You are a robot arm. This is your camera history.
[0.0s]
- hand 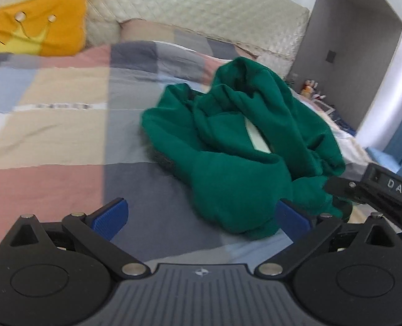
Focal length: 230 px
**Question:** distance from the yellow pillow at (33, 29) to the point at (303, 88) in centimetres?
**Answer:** 152.5 cm

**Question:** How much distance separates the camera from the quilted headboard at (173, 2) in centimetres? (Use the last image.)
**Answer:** 88.2 cm

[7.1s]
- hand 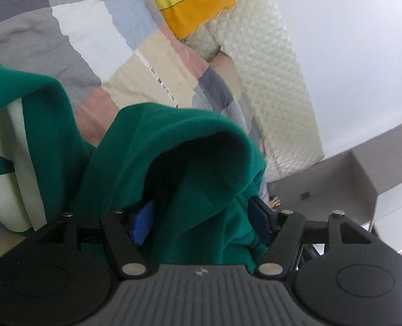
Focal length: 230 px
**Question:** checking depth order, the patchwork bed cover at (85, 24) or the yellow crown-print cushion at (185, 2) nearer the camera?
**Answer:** the patchwork bed cover

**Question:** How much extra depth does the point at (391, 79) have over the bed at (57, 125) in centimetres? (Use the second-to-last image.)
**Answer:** 62.2 cm

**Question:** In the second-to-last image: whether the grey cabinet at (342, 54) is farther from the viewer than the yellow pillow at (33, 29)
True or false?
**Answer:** true

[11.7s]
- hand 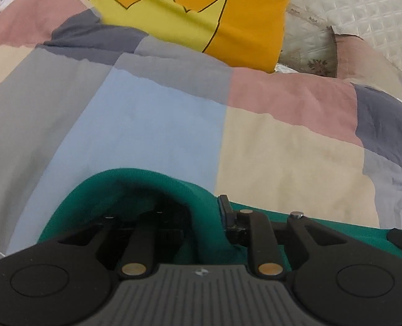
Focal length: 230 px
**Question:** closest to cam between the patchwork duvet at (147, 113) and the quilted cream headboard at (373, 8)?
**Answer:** the patchwork duvet

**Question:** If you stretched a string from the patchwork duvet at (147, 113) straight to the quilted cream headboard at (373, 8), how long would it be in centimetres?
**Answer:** 65.6 cm

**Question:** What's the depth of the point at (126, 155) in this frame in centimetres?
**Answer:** 18.5 cm

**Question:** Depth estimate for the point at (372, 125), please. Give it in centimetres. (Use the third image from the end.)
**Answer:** 122.7 cm

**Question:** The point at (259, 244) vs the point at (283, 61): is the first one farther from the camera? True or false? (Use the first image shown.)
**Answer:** false

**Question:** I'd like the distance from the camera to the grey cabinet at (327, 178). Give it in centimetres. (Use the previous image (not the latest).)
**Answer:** 162.9 cm

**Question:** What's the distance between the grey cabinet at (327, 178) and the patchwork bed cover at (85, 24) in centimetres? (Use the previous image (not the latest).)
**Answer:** 181.0 cm

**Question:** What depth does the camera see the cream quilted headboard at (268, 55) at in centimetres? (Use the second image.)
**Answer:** 108.4 cm

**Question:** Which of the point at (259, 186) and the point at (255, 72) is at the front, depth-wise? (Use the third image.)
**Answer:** the point at (259, 186)

